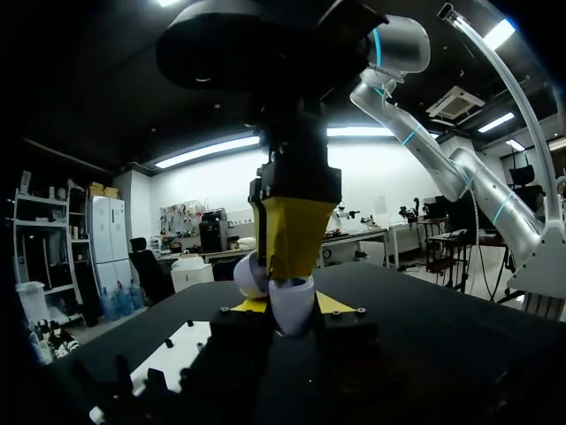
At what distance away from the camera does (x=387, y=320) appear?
0.760 feet

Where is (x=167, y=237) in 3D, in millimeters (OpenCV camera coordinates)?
(-2484, 284, 2987)

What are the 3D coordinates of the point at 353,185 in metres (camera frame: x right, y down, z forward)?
(1.030, -0.676, 3.208)

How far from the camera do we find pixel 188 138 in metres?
2.808

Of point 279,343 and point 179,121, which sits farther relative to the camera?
point 179,121

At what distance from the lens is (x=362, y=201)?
317.6 centimetres

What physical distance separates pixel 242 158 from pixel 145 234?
250.4 centimetres

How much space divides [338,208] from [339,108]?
193.9cm

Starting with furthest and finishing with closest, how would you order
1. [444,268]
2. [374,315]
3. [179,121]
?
[179,121] > [444,268] > [374,315]

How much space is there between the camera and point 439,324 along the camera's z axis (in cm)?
17.0

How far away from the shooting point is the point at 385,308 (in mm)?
274

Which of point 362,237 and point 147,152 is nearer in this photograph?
point 362,237

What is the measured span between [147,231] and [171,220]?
0.642 metres

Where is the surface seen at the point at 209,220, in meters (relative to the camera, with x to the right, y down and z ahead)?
(-1.344, -0.047, 2.671)

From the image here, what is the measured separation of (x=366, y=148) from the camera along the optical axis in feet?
10.833

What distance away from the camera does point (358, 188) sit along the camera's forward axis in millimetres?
3203

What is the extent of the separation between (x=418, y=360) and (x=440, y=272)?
108.25 inches

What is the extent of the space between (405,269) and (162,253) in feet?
14.154

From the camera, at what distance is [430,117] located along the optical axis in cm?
228.2

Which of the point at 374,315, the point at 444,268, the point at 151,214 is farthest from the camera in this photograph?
the point at 151,214

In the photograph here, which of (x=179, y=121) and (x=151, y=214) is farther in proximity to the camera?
(x=151, y=214)

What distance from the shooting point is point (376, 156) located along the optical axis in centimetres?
328.1

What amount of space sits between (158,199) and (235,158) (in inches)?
75.26
